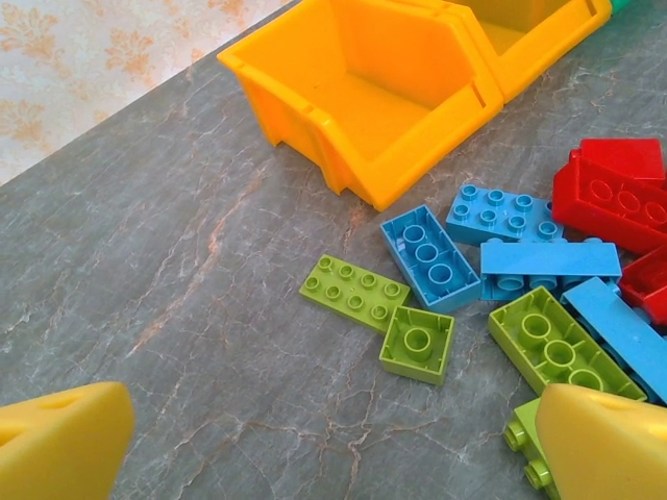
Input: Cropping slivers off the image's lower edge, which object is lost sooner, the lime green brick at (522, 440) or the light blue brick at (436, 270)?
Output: the lime green brick
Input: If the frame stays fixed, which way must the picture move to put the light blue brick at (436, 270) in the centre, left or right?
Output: left
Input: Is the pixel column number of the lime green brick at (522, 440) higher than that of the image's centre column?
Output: yes
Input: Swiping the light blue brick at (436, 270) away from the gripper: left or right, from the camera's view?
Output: right
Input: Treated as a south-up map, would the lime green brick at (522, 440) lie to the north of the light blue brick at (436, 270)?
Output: yes
